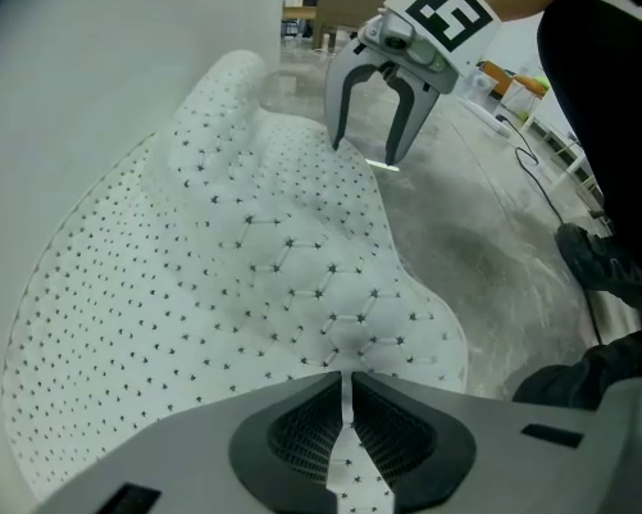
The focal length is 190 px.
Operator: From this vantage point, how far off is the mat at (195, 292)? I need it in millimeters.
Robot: The depth is 129 mm.
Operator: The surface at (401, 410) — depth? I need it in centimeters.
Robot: The camera is 5.6 cm from the surface at (401, 410).
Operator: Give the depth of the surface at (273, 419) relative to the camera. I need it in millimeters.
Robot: I'd estimate 52 mm.
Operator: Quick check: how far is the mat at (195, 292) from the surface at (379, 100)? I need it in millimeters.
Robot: 526 mm or so.
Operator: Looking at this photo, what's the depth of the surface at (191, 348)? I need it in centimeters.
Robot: It's 11.1 cm away.
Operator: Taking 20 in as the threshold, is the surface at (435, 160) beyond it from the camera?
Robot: no
